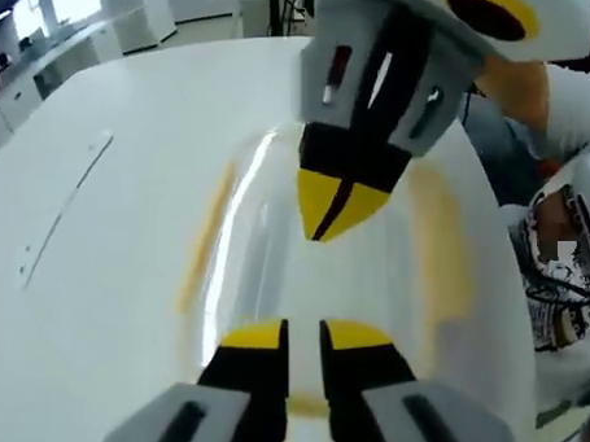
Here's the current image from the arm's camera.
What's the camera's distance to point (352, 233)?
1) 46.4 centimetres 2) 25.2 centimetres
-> 2)
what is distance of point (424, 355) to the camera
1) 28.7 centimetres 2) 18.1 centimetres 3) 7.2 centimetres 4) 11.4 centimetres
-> 2)
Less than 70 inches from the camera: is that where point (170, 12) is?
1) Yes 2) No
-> 2)
